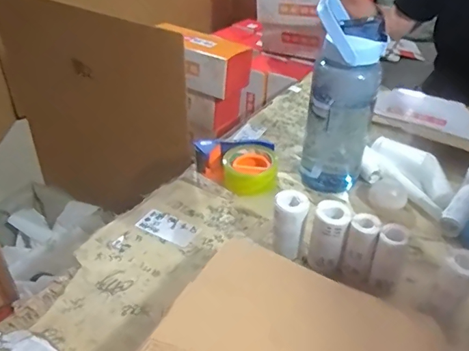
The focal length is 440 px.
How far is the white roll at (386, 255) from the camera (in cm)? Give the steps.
Endpoints: (398, 224), (378, 296)
True size ≈ 10.1 cm
Size in pixels = √((398 - 378)² + (296 - 224)²) = 75 px
Depth = focal length × true size / size in pixels = 440 × 10.1 / 75 = 59.3 cm
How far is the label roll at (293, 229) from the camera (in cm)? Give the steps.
Endpoints: (295, 189), (280, 254)
True size ≈ 9.8 cm
Size in pixels = √((295 - 280)² + (254 - 189)²) = 67 px
Depth = focal length × true size / size in pixels = 440 × 9.8 / 67 = 64.4 cm
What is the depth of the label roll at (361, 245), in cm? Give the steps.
Endpoints: (368, 213), (349, 283)
True size ≈ 10.1 cm
Size in pixels = √((368 - 349)² + (283 - 213)²) = 73 px
Depth = focal length × true size / size in pixels = 440 × 10.1 / 73 = 60.9 cm
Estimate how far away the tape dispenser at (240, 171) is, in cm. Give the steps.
Endpoints: (196, 168), (276, 168)
True size ≈ 14.7 cm
Size in pixels = 276 - 196 = 80 px
Depth = focal length × true size / size in pixels = 440 × 14.7 / 80 = 80.8 cm
